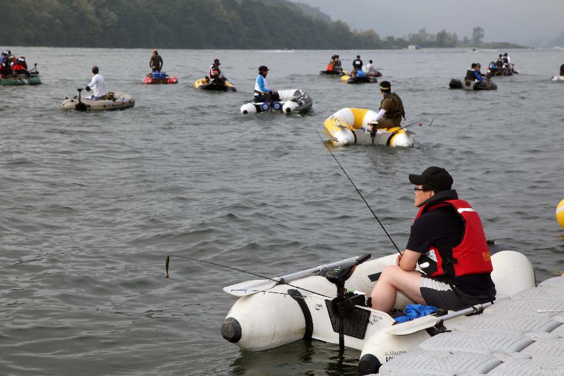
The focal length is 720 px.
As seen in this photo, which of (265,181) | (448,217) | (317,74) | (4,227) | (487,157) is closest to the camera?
(448,217)

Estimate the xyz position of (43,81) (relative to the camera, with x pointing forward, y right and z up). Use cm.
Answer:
(3509, -1157, 515)

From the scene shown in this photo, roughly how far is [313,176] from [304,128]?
7.01 metres

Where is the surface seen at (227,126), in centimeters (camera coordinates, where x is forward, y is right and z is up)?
(2209, -167, 188)

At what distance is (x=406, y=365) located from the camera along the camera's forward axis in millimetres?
4684

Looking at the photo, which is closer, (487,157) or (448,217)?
(448,217)

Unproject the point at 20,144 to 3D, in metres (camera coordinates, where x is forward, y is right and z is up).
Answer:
(18.05, -6.51, 1.09)

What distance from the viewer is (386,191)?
13609 mm

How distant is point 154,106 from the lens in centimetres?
2648

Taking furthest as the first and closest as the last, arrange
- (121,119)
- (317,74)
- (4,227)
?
1. (317,74)
2. (121,119)
3. (4,227)

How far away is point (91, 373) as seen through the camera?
6.31 m

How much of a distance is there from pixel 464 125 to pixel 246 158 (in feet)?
29.7

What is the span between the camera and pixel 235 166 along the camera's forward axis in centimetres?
1602

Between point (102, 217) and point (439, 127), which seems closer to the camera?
point (102, 217)

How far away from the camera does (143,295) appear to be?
812cm

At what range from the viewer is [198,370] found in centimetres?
630

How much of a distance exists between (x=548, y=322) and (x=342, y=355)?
5.70 feet

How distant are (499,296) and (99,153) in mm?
12541

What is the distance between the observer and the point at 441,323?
5547 mm

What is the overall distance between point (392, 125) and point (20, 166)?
860 cm

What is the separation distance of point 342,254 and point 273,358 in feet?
11.3

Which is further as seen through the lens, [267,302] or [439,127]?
[439,127]

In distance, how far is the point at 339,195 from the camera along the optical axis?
13.3 meters
